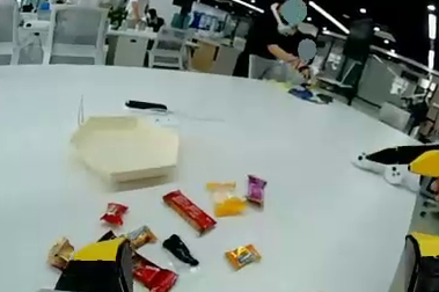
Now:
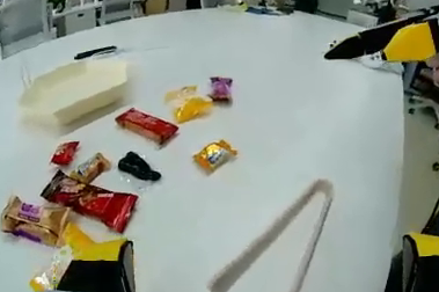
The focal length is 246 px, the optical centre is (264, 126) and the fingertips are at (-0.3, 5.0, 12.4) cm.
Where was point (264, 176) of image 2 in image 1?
[277, 281]
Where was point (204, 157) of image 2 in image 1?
[235, 256]
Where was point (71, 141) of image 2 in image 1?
[121, 204]
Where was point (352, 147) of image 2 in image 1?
[352, 268]
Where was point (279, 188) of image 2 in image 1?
out of view
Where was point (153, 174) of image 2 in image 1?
[193, 260]
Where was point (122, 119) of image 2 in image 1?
[168, 199]
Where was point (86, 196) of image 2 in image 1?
[136, 264]
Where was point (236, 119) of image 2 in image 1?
[265, 224]
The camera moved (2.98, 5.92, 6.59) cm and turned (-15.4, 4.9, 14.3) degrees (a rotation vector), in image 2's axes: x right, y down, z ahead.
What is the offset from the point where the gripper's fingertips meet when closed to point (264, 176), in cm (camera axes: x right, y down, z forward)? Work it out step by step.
In image 1: (277, 281)
Lens distortion: too large to triangulate
Depth ≈ 23.3 cm
Right of the camera = (x - centre x) × depth / focal length = (264 - 264) × 23.3 / 246 = 0.0 cm
Down from the camera = (y - centre y) × depth / focal length = (176 - 126) × 23.3 / 246 = 4.7 cm
From the fingertips = (right, down, depth) - fingertips = (0.0, 4.7, 23.3) - (-0.3, 5.0, 12.4) = (0.3, -0.3, 10.9) cm
Is that point where the fingertips would close? no
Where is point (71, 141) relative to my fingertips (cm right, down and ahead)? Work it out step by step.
In image 1: (121, 204)
Lens distortion: too large to triangulate
Depth ≈ 21.5 cm
Right of the camera ≈ -21.8 cm
Down from the camera ≈ 1.7 cm
From the fingertips = (right, down, depth) - fingertips = (-21.8, 1.7, 21.5) - (-0.3, 5.0, 12.4) = (-21.5, -3.3, 9.1) cm
Is that point where the fingertips would close? no
